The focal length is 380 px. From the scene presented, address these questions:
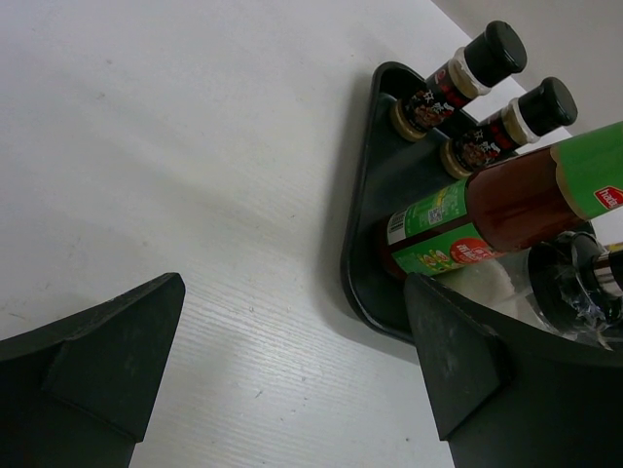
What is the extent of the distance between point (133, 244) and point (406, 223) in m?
0.17

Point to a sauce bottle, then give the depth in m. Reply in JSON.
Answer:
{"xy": [496, 210], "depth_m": 0.204}

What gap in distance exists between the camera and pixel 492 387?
0.08 metres

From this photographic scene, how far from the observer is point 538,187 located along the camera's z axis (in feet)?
0.61

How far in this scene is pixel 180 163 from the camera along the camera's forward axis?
22.0 centimetres

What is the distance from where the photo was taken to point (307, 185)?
265 mm

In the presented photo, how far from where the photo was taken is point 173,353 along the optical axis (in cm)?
18.6

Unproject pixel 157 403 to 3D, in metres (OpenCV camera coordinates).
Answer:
(-0.069, 0.076, 0.176)

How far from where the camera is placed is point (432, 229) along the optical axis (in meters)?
0.24

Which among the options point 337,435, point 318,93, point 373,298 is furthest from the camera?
point 318,93

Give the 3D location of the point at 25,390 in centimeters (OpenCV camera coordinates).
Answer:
(-5.1, 2.8, 6.9)

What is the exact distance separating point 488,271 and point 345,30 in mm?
248

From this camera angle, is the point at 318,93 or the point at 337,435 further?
the point at 318,93

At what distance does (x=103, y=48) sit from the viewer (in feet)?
0.71

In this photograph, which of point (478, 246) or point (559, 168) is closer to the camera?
point (559, 168)

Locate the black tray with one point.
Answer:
(355, 263)

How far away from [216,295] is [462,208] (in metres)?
0.15

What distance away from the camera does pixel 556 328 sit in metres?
0.21

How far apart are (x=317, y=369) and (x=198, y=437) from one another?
76mm
